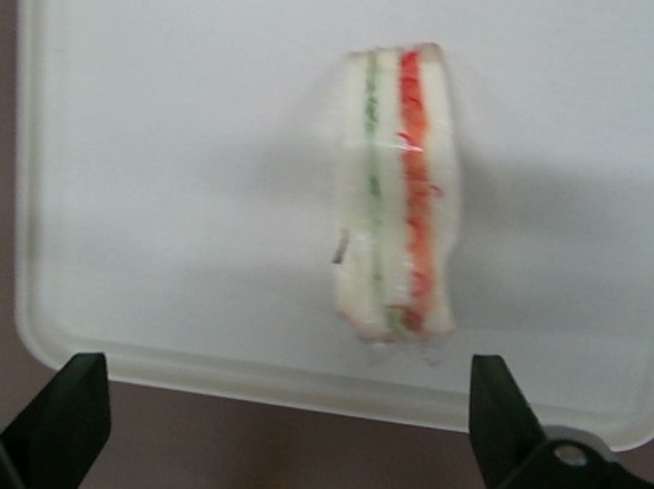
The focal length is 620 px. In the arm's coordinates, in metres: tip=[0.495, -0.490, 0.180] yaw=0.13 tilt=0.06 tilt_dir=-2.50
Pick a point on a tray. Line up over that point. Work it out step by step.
Tray: at (148, 95)
Going straight down, the gripper lands at: (333, 199)
Gap right in the picture ≈ -0.097 m
Gap up in the picture ≈ 0.058 m
Picture right, in the arm's axes = (cos(yaw), sin(yaw)) = (cos(0.13), sin(0.13)) = (0.992, 0.130)
Picture up, in the arm's axes = (-sin(yaw), cos(yaw)) = (-0.130, 0.992)
Move = gap right · picture right + gap up · picture up = -0.097 · (0.992, 0.130) + 0.058 · (-0.130, 0.992) = (-0.104, 0.045) m
Goal = tip + move = (0.495, -0.490) + (-0.104, 0.045) = (0.391, -0.445) m
Distance to move = √((-0.104)² + 0.045²) = 0.113 m
Lined up before moving (within 0.02 m)? 0.113 ≥ 0.02, so no
